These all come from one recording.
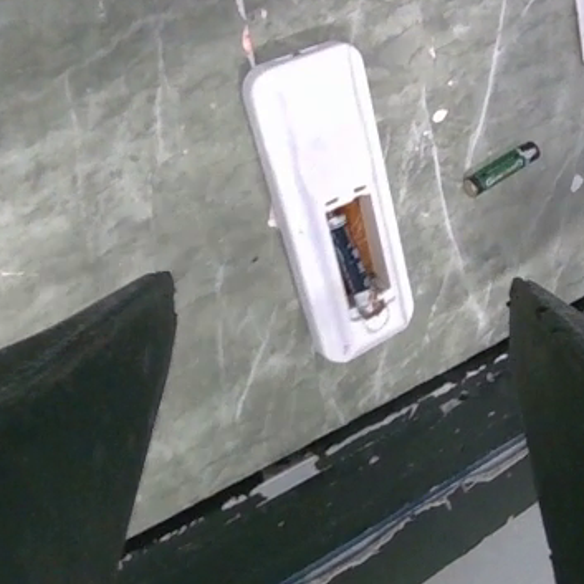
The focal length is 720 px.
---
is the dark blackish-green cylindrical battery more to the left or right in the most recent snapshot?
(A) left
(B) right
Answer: (B) right
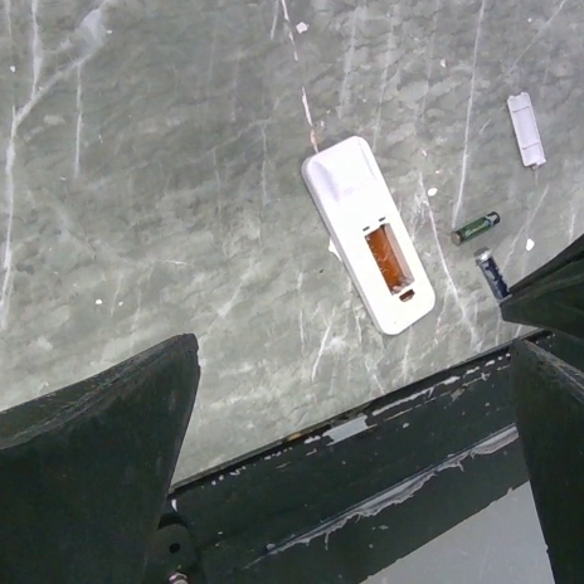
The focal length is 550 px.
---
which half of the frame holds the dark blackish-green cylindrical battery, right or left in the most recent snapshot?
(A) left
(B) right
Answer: (B) right
